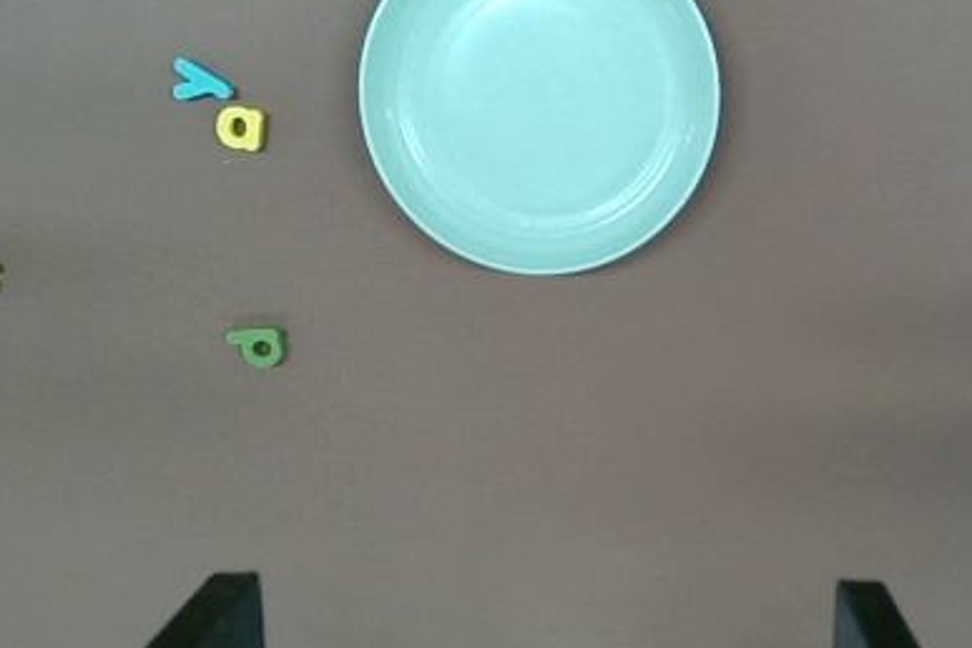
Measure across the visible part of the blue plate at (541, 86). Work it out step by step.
Real span ~ 19.8 cm
Opposite edges: (360, 91), (719, 91)
Span in pixels = 719 - 360 = 359 px
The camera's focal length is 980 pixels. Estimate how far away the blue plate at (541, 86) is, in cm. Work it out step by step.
Depth = focal length * real span / span in pixels = 980 * 19.8 / 359 = 54.1 cm
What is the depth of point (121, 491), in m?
0.617
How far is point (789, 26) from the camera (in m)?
0.550
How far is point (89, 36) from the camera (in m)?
0.558
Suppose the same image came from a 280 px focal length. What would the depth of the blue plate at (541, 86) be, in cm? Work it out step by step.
Depth = focal length * real span / span in pixels = 280 * 19.8 / 359 = 15.4 cm
